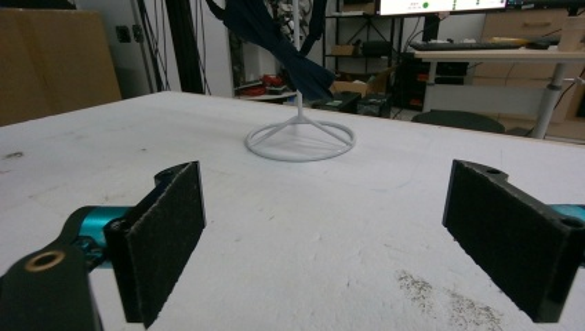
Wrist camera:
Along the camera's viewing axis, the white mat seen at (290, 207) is 0.24 meters out.
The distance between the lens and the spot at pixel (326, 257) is 0.19 meters.
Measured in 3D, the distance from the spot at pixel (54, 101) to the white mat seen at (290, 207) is 2.01 meters.
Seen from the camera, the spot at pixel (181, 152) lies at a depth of 0.35 meters.
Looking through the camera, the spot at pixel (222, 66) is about 2.69 meters away.
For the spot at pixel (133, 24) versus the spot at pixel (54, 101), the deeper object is the spot at pixel (133, 24).
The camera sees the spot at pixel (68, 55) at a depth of 1.68 meters.
